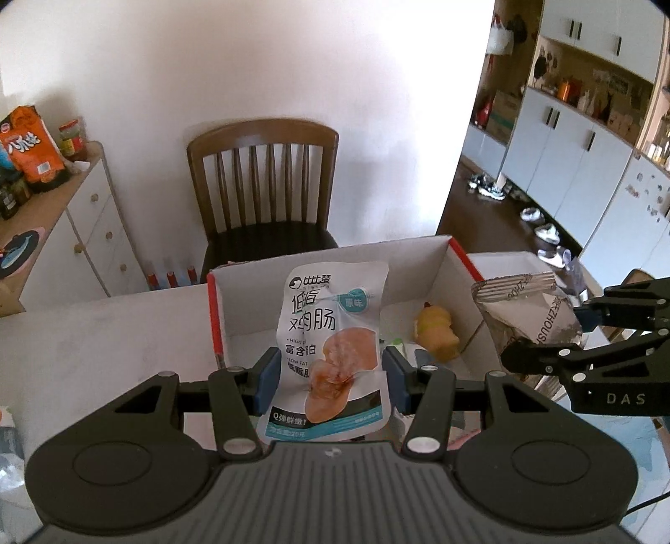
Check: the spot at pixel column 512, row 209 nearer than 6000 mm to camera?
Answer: Yes.
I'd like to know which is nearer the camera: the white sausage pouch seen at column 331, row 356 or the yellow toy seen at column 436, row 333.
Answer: The white sausage pouch.
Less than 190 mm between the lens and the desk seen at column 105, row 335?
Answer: No.
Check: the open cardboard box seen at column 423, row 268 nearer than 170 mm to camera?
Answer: No.
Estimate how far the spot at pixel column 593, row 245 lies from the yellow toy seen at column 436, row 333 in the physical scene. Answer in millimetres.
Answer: About 2055 mm.
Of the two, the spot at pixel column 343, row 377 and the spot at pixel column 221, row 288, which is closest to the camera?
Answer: The spot at pixel column 343, row 377.
